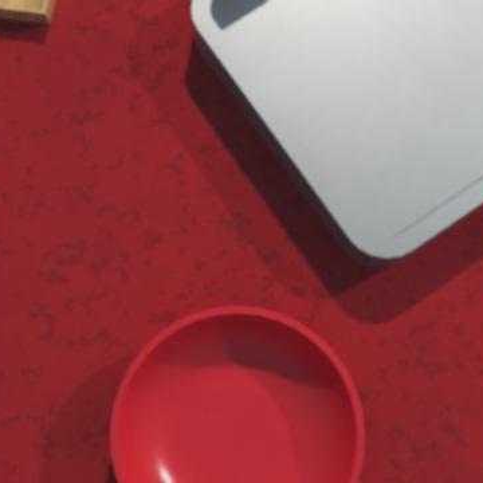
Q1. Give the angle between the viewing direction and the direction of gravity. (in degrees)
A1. 12

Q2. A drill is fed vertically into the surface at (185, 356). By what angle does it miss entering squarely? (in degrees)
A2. 41

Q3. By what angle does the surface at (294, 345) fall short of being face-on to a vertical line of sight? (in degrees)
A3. 50

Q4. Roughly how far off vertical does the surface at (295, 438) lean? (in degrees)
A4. 87

